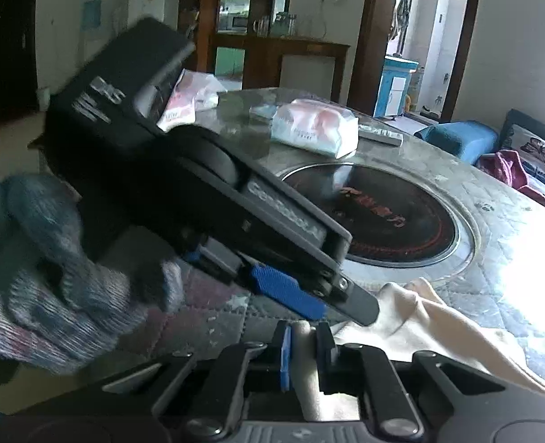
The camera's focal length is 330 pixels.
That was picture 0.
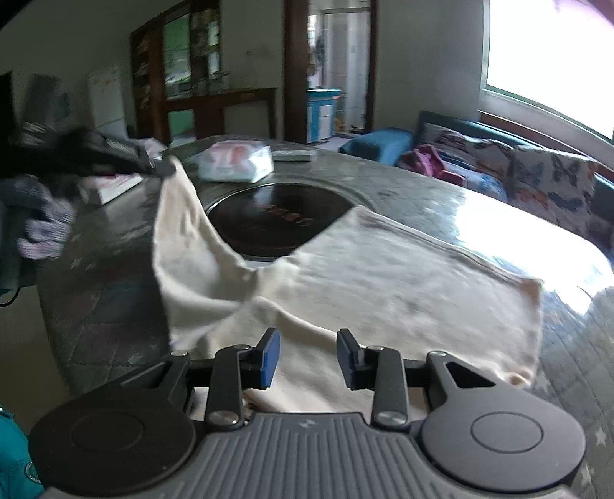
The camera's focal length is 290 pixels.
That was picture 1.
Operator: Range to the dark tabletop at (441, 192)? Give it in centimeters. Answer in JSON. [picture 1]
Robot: {"result_cm": 50.1}
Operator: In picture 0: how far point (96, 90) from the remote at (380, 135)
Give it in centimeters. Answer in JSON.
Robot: {"result_cm": 56.1}
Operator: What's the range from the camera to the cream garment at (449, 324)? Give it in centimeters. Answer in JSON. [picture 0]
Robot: {"result_cm": 20.0}
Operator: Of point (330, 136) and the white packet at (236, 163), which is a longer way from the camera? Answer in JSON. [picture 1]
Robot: {"result": "point (330, 136)"}
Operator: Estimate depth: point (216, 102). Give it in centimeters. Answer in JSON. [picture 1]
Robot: {"result_cm": 200.0}
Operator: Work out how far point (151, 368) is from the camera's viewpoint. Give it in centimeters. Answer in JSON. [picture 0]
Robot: {"result_cm": 7.7}
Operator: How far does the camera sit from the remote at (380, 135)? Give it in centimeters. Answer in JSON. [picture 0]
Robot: {"result_cm": 59.4}
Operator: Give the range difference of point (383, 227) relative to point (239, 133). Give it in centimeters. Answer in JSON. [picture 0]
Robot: {"result_cm": -20.6}
